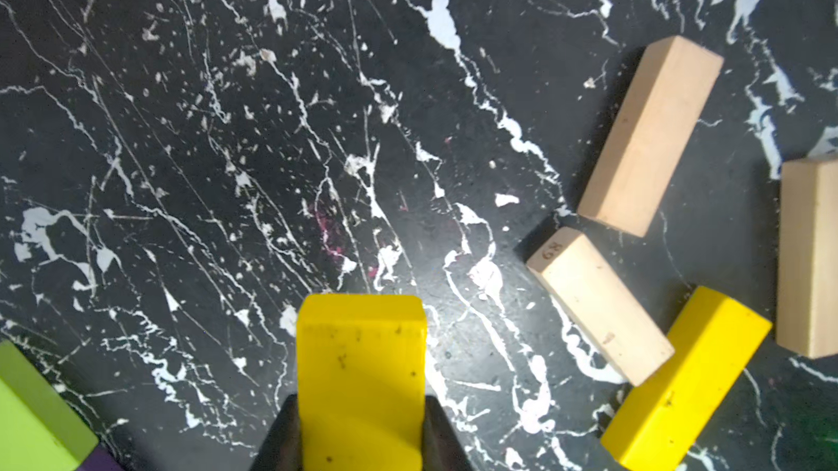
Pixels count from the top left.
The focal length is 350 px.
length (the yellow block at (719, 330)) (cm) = 8.9
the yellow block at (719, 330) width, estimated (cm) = 3.2
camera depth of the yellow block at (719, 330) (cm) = 16.3
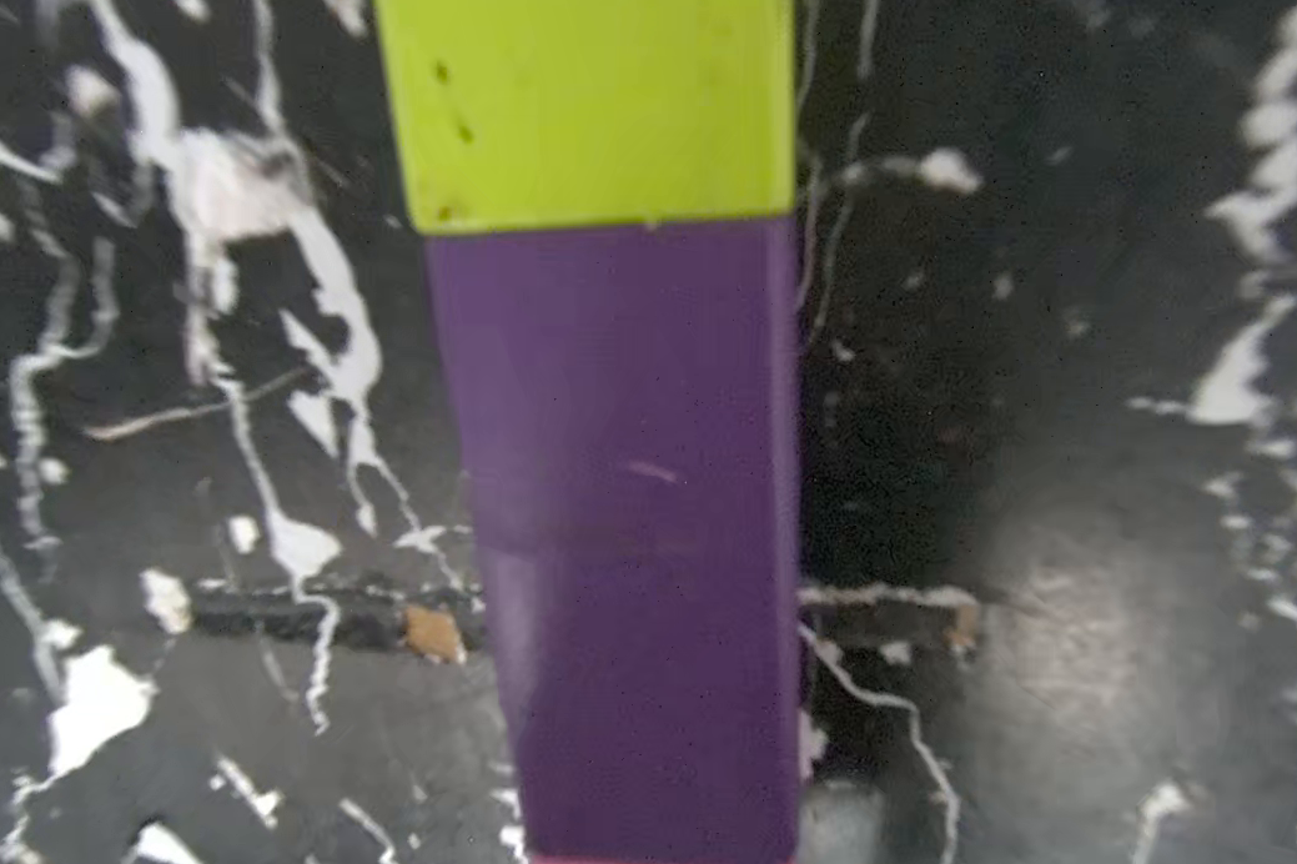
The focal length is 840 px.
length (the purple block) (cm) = 5.7
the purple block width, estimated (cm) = 2.8
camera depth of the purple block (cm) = 6.6
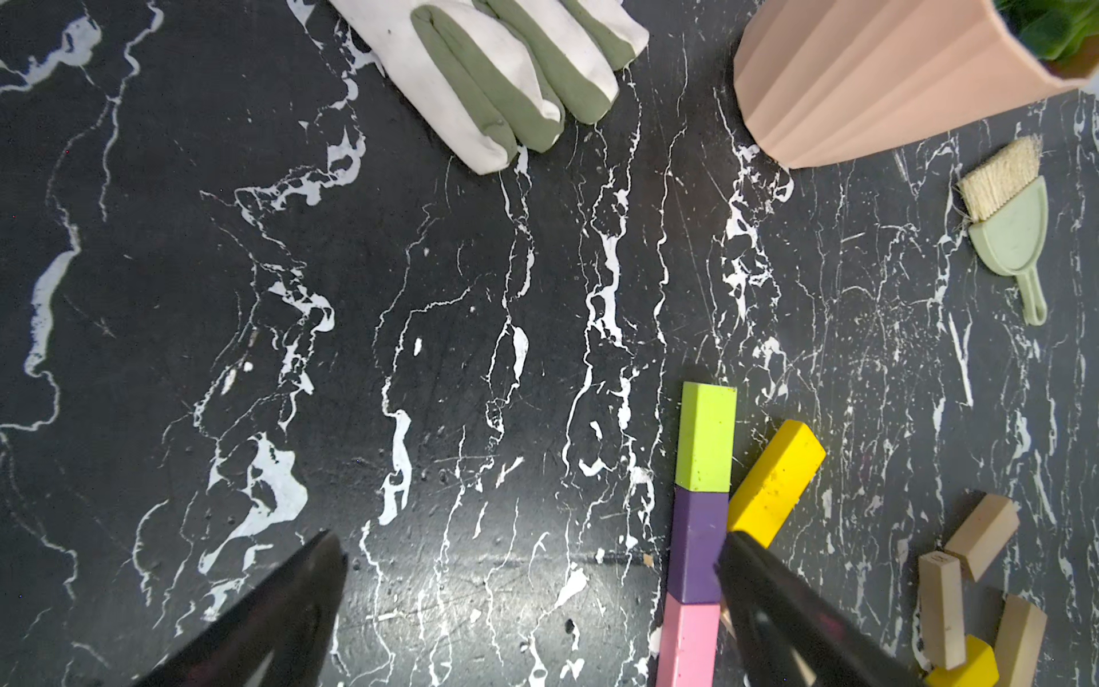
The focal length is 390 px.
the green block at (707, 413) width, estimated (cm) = 3.3
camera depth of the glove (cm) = 20.1
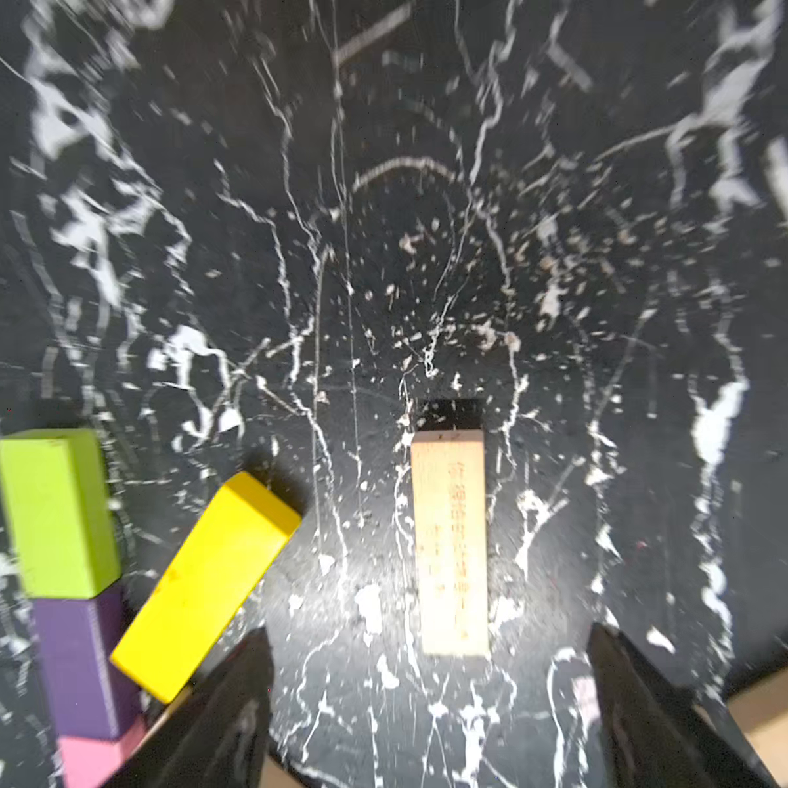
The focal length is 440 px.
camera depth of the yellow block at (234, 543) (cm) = 15.4
